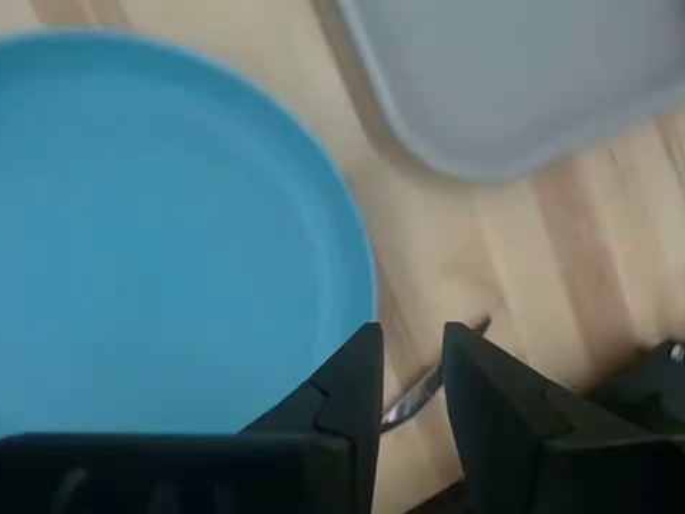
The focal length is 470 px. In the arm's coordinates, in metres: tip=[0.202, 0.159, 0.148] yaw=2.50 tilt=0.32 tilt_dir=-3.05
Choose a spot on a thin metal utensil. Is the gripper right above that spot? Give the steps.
Thin metal utensil: pixel (403, 404)
Where the gripper would land: (320, 254)
Gap right in the image ≈ 0.054 m
Gap up in the image ≈ -0.099 m
Image right, in the arm's axes = (cos(yaw), sin(yaw)) = (cos(2.50), sin(2.50)) = (-0.801, 0.598)
Image up, in the arm's axes = (-sin(yaw), cos(yaw)) = (-0.598, -0.801)
Move = gap right × image right + gap up × image up = 0.054 × (-0.801, 0.598) + (-0.099) × (-0.598, -0.801) = (0.016, 0.112) m
Target = tip + move = (0.202, 0.159) + (0.016, 0.112) = (0.218, 0.271) m
Distance to move = √(0.016² + 0.112²) = 0.113 m
Lined up (within 0.02 m)? 0.113 ≥ 0.02, so no
